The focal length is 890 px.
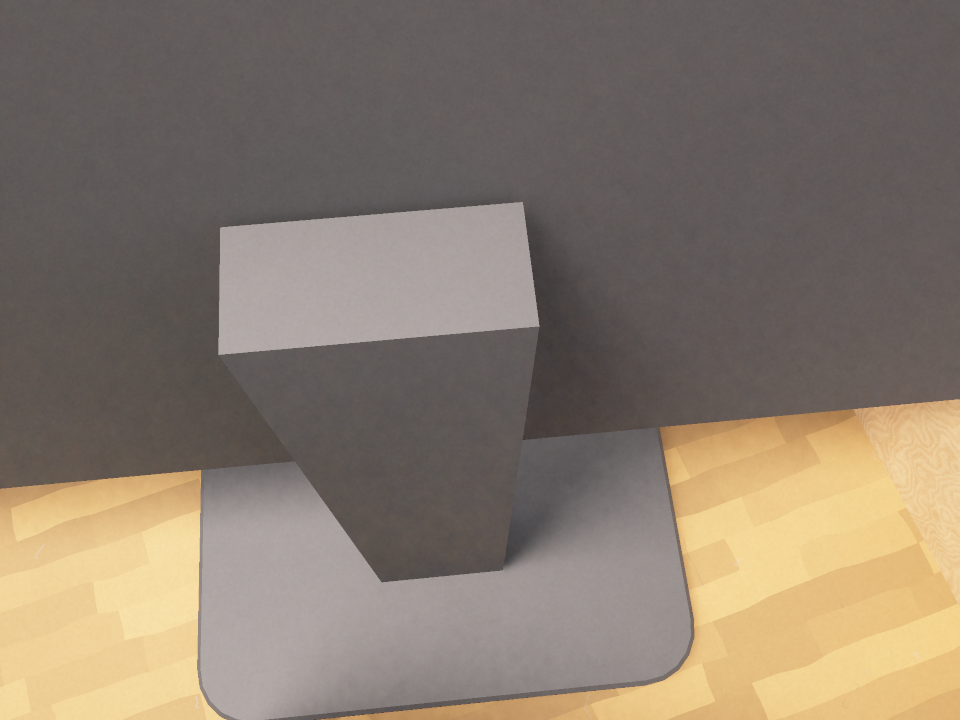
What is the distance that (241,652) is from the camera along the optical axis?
391 mm

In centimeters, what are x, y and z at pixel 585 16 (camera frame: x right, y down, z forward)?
(1.5, -4.7, 12.3)

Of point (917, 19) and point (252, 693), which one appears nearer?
point (917, 19)

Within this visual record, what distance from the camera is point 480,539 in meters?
0.33

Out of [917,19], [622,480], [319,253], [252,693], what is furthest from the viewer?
[622,480]

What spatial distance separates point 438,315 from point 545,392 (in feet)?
0.38

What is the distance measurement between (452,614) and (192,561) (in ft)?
0.41

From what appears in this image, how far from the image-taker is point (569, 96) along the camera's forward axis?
0.456 feet

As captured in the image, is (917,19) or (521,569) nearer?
(917,19)

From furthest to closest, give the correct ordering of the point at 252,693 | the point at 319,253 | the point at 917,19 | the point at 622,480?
the point at 622,480 → the point at 252,693 → the point at 319,253 → the point at 917,19

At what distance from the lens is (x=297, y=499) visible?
1.367 ft

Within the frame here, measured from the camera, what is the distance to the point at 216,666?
0.39 meters

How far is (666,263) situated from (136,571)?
32.0 centimetres

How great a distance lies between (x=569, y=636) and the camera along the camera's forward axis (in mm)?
394

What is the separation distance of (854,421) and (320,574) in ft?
0.88

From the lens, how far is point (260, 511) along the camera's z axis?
415 mm

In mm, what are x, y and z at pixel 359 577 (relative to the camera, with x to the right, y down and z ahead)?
(-54, 98, 403)

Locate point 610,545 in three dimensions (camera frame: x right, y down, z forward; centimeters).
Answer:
(6.0, 8.5, 40.9)

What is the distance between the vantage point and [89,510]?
16.73 inches

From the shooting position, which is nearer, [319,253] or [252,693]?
[319,253]

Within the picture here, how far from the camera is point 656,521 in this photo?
0.41 m

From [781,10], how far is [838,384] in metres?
0.18

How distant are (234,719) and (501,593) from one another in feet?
0.41
